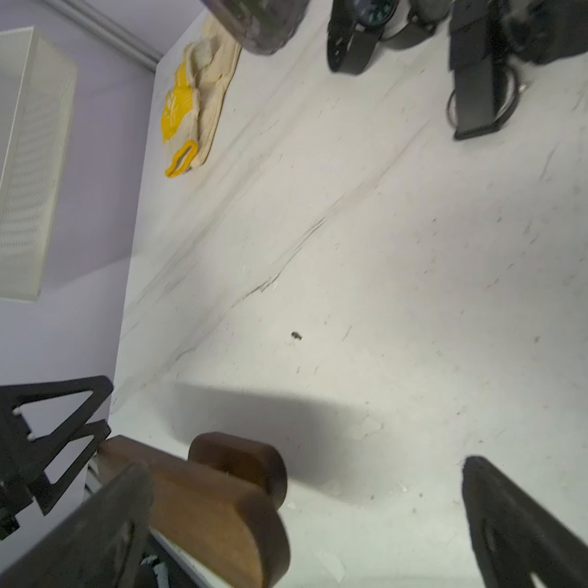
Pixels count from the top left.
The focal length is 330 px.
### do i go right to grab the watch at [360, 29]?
Yes.

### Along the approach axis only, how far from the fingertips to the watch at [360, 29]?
23.0 centimetres.

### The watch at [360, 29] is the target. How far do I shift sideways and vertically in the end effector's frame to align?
Right 3.9 centimetres, then up 13.7 centimetres.

